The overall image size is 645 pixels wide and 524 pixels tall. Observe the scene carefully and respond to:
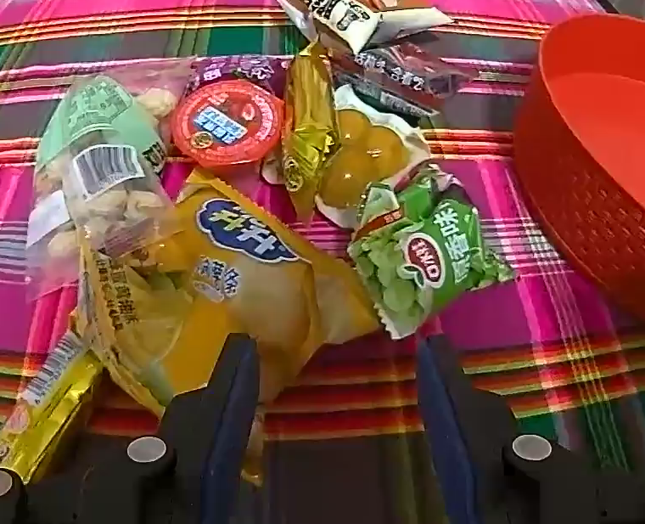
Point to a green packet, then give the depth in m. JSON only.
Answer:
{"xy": [421, 259], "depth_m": 0.180}

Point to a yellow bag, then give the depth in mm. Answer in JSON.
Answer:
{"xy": [234, 291], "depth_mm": 148}

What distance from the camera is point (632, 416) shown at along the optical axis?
179 millimetres

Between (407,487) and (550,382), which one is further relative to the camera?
(550,382)

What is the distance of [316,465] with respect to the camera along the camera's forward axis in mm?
169

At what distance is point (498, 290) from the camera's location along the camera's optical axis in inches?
8.44

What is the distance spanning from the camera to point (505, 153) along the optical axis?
26.5 cm

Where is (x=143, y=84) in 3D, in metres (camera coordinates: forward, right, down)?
(0.206, -0.078, -0.075)

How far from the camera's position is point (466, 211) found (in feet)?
0.632

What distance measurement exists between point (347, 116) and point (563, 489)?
8.13 inches

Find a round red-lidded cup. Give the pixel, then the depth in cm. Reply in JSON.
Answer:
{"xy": [227, 121], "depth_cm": 20.7}

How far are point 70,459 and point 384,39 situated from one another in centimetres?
27.1

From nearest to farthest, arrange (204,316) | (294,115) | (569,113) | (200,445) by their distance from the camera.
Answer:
(200,445) → (204,316) → (294,115) → (569,113)

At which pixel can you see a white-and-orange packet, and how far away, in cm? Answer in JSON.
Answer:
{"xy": [354, 4], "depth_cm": 26.9}

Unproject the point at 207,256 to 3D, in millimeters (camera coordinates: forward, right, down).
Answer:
(160, -36, -2)

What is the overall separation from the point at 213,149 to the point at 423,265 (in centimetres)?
9.4

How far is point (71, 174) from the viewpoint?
18.0 centimetres

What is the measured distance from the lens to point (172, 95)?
21.2cm

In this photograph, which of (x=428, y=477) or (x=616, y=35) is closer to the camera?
(x=428, y=477)

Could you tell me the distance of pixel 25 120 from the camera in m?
0.266
